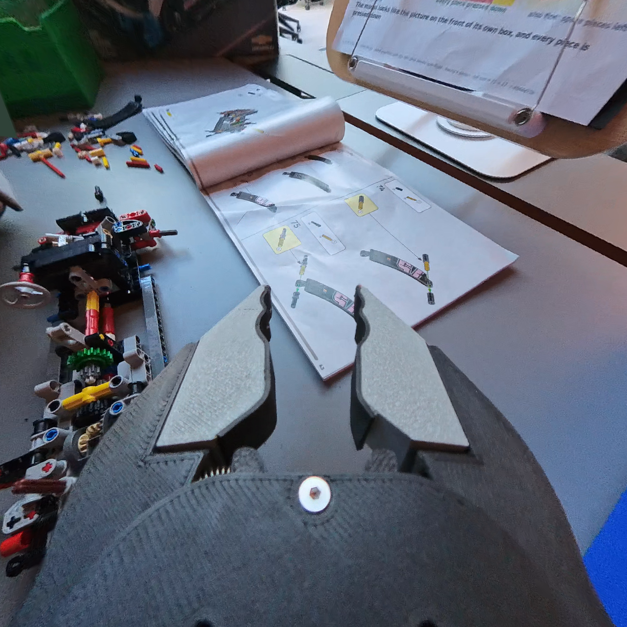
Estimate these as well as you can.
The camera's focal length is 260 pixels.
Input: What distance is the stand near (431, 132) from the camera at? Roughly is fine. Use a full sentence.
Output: The camera is separated from the stand near (431, 132) by 0.35 meters.
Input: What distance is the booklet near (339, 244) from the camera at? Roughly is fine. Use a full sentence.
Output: The camera is separated from the booklet near (339, 244) by 0.24 meters.
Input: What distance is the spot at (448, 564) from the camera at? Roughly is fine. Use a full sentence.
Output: The camera is separated from the spot at (448, 564) by 0.04 meters.
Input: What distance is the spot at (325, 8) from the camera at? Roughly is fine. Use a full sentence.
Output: The camera is separated from the spot at (325, 8) by 3.73 meters.
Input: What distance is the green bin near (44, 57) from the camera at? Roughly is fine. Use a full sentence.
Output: The camera is separated from the green bin near (44, 57) by 0.37 meters.
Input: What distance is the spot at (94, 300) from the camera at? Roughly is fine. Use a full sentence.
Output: The camera is separated from the spot at (94, 300) by 0.19 meters.
